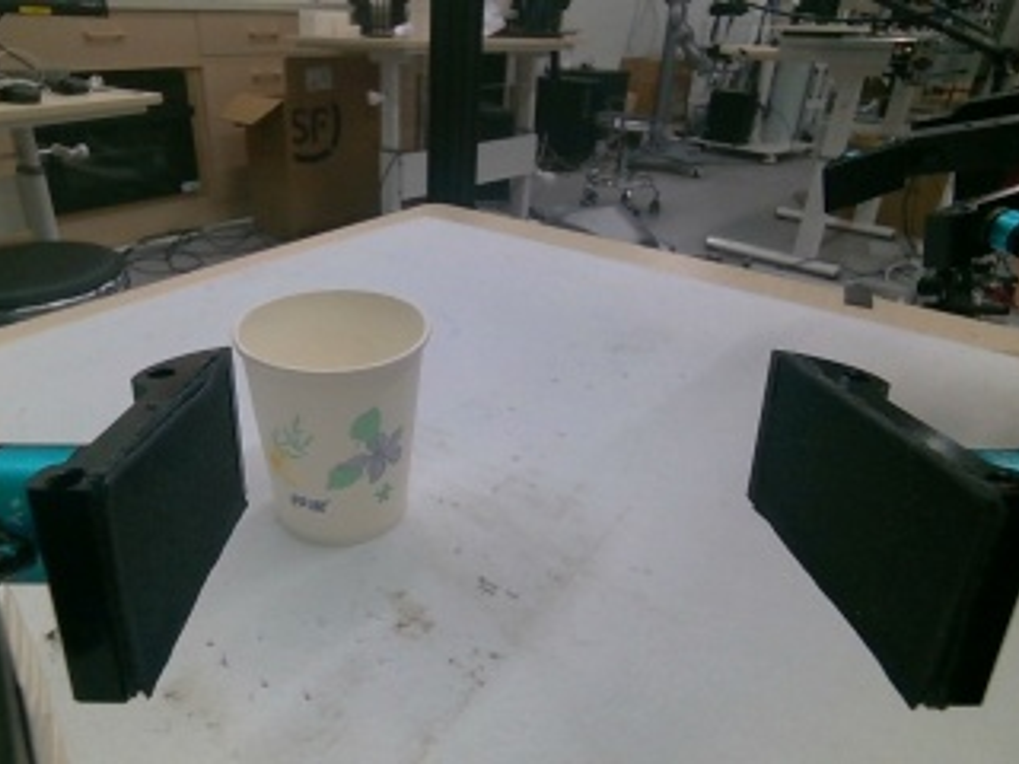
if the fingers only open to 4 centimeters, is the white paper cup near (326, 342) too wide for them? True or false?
true
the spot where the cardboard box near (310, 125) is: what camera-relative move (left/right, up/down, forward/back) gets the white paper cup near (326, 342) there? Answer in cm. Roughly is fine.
39 to the left, 87 up and 213 forward
